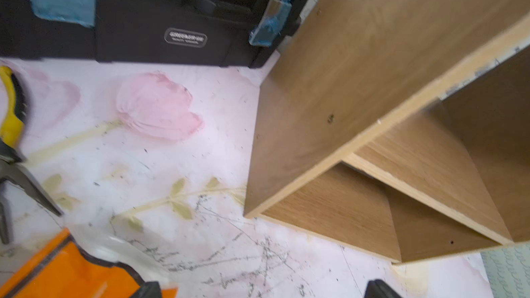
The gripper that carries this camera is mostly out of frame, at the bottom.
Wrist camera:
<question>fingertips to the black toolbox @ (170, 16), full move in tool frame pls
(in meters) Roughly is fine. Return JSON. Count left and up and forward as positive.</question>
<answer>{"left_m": 0.11, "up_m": 0.12, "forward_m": 0.26}</answer>
